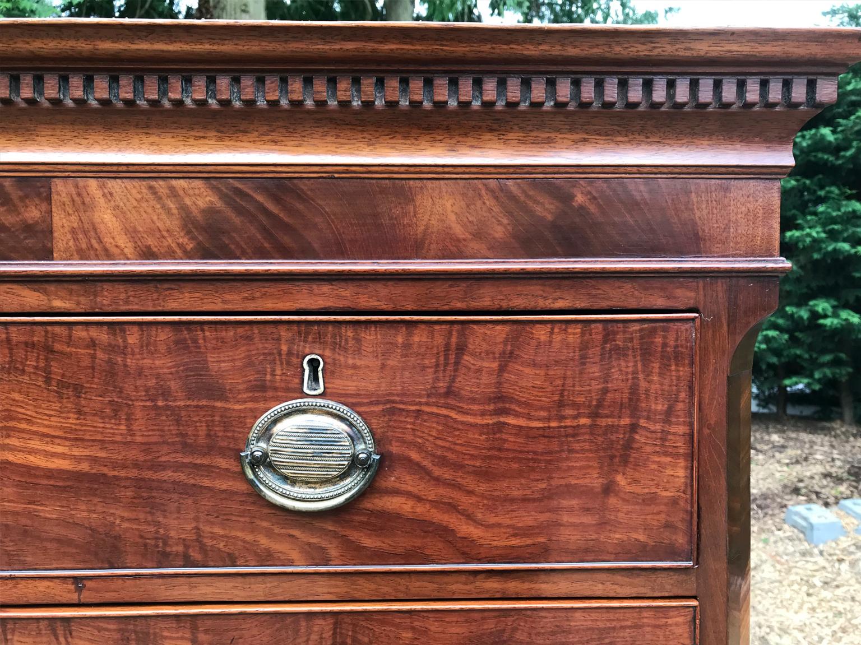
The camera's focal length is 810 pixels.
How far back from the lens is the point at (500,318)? 184 centimetres
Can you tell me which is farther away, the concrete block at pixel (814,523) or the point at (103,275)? the concrete block at pixel (814,523)
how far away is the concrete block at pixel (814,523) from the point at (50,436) 398 centimetres
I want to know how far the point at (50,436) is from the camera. 183 centimetres
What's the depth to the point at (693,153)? 183 centimetres
